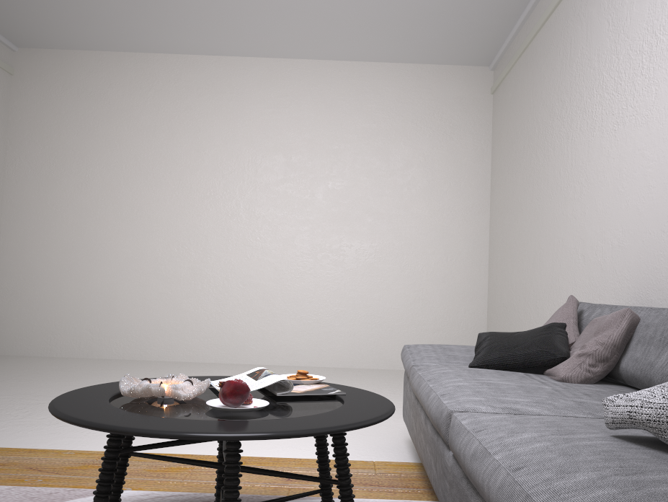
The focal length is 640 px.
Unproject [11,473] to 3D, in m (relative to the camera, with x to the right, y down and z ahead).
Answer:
(-1.26, 0.87, 2.52)

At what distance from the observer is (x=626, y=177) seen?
3360 mm

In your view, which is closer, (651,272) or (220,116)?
(651,272)

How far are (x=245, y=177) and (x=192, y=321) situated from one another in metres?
1.59

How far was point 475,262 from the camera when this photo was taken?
21.7ft

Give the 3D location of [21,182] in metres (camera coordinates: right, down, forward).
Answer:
(-3.25, -0.71, 6.75)

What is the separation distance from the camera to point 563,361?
245 cm

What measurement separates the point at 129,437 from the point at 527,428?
1162 millimetres

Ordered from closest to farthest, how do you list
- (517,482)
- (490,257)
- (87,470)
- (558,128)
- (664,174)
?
(517,482), (87,470), (664,174), (558,128), (490,257)

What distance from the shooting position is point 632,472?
43.1 inches

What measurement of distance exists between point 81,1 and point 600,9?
169 inches

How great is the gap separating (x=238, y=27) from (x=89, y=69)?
1855mm

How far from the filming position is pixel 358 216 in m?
6.66

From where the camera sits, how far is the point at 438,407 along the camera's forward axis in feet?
6.64

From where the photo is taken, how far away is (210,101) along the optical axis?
6.77m

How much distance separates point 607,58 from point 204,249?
14.2 feet

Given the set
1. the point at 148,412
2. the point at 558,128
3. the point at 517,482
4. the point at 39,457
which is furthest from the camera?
the point at 558,128

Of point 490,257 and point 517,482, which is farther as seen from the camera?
point 490,257

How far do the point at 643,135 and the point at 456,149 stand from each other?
3547 millimetres

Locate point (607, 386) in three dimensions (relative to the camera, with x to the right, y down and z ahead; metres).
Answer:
(1.01, 0.50, 2.34)

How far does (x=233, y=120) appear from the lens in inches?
266

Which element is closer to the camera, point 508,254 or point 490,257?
point 508,254

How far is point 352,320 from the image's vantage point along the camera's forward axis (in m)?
6.59
